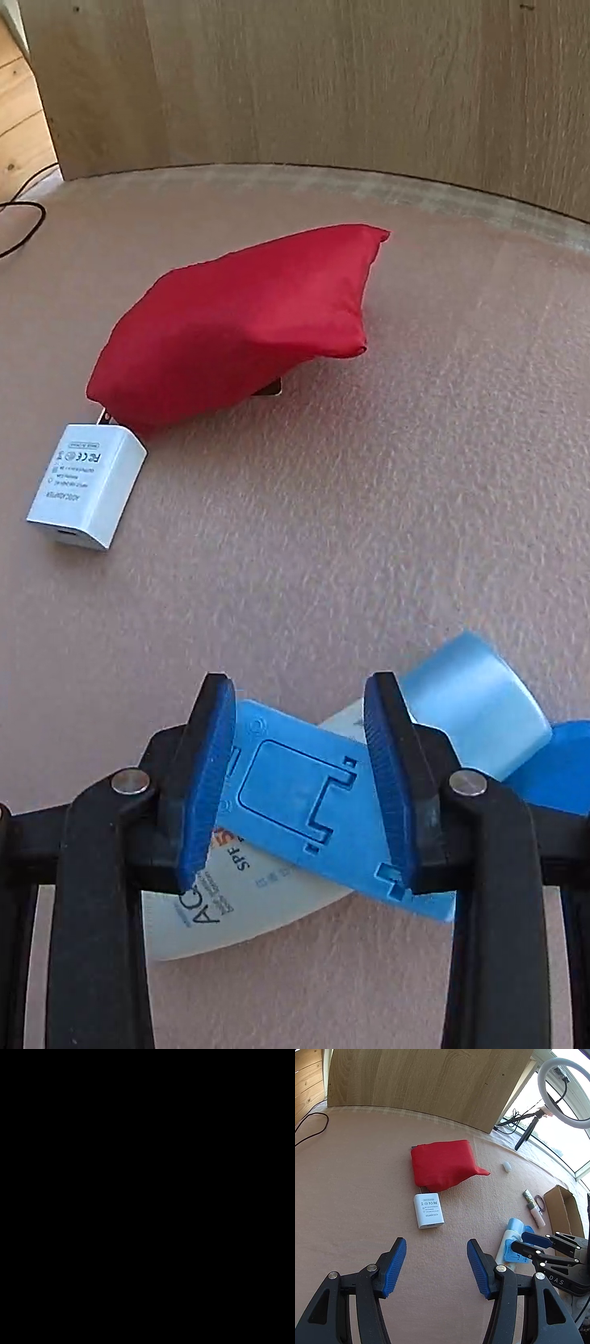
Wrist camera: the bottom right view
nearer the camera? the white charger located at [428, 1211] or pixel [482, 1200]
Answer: The white charger located at [428, 1211]
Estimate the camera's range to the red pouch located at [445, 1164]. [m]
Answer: 0.228 metres
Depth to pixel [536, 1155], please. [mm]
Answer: 501 millimetres
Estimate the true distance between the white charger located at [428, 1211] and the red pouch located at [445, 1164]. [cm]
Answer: 8.2 centimetres
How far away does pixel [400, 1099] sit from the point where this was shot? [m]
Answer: 0.329 metres
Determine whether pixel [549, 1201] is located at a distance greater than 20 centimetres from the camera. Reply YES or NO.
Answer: YES
